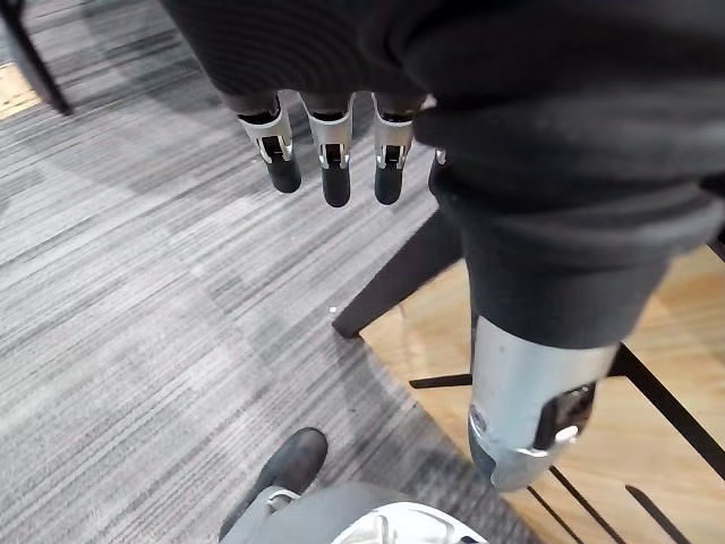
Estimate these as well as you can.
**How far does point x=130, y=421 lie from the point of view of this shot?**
20.2 inches

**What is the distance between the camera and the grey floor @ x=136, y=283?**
22.6 inches

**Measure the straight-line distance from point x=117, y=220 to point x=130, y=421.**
13.3 inches

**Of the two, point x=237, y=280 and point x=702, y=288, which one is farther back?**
point x=237, y=280

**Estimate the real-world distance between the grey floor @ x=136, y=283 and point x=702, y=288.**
27.1 inches

